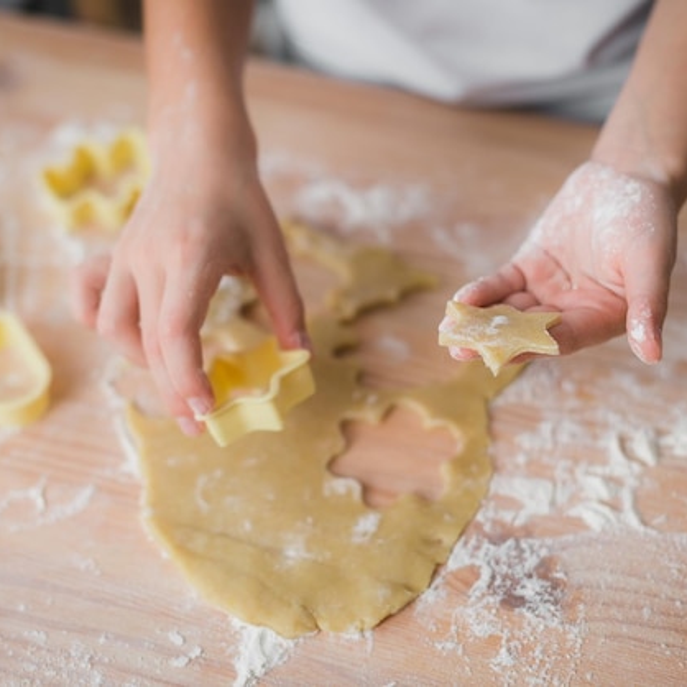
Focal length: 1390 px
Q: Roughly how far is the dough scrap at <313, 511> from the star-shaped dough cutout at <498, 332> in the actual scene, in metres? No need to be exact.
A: 0.13
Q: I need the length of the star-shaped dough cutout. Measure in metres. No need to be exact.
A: 0.05
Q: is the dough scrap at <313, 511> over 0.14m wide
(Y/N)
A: Y
